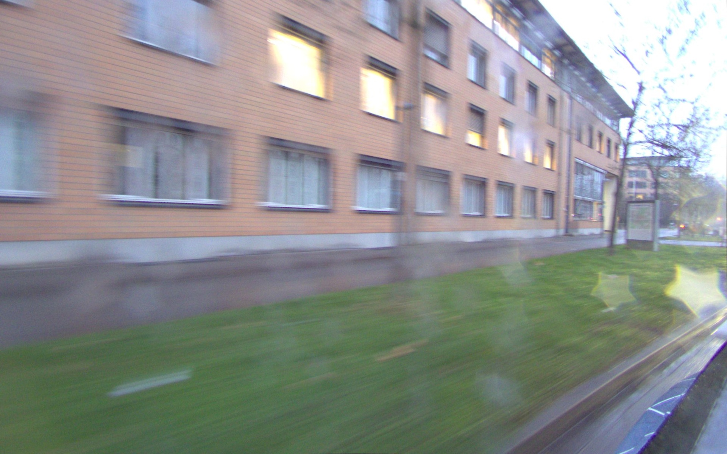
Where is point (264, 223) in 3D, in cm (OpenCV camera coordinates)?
(-273, 1, 1085)

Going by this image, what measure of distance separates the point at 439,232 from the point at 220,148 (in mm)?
10488

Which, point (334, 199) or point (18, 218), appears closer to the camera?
point (18, 218)

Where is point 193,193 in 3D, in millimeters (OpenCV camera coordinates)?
(-5202, -897, 11826)

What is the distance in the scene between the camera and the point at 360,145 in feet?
44.3

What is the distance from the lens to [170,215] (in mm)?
9054

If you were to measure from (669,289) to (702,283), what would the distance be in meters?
1.88

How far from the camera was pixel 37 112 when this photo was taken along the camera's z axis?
24.8 ft

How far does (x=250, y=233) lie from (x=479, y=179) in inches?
543

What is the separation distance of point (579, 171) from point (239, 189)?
31.8m

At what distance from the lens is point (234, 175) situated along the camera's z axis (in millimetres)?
10177

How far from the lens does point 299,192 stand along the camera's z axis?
12.4 meters

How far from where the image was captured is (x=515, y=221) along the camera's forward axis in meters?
23.1

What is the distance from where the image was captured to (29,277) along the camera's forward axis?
6.65 metres

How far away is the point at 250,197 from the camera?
10.5 metres

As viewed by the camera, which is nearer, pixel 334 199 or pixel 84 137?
pixel 84 137

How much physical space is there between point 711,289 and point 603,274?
6.56 ft

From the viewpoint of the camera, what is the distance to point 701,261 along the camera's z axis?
1242 cm

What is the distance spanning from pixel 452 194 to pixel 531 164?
972 centimetres

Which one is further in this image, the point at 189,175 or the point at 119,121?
the point at 189,175

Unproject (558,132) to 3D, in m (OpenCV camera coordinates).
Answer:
(15.00, -6.53, 28.21)

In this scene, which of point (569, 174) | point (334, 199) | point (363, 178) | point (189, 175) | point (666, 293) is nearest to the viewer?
point (666, 293)

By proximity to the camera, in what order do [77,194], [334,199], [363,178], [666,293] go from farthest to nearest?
[363,178] → [334,199] → [77,194] → [666,293]
